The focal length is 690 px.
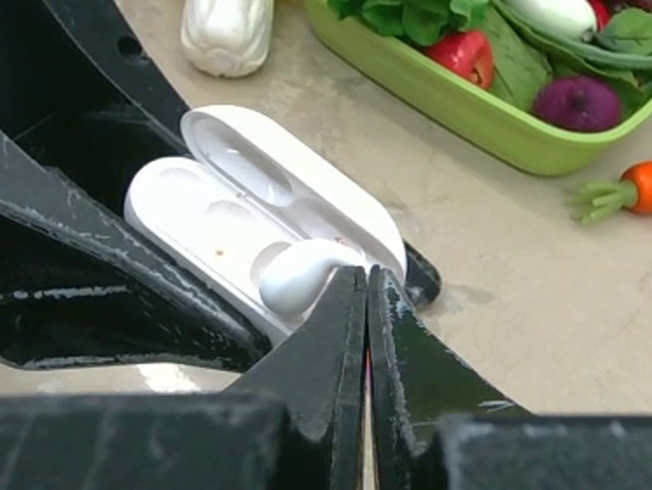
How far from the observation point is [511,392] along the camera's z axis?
0.48 meters

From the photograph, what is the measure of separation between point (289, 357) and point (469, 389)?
0.03 metres

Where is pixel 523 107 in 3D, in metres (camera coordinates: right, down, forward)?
(0.176, -0.122, 0.597)

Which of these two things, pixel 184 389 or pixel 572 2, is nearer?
pixel 184 389

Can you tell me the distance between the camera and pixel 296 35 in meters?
0.67

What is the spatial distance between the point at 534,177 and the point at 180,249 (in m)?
0.48

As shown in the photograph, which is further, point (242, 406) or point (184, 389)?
point (184, 389)

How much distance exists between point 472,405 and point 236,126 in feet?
0.44

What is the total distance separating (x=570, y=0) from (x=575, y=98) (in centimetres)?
11.1

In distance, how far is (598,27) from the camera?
60.8cm

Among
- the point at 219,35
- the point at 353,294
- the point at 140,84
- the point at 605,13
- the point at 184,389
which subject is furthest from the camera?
the point at 605,13

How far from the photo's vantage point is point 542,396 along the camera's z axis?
18.93 inches

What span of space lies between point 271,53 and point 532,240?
0.989 feet

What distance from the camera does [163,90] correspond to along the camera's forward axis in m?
0.19

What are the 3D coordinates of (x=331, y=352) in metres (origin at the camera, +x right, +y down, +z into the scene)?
(0.001, 0.015, 0.096)

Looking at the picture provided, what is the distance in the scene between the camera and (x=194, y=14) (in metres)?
0.59

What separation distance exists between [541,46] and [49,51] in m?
0.52

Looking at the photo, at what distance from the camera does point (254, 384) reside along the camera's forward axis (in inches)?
3.37

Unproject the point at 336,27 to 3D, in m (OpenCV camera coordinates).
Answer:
(0.009, -0.195, 0.605)

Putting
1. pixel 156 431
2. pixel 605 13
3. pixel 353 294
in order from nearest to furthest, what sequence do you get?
pixel 156 431 → pixel 353 294 → pixel 605 13

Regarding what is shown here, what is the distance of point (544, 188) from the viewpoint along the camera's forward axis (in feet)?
1.91

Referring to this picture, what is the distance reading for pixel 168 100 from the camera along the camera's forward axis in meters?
0.19

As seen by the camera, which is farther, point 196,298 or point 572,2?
point 572,2
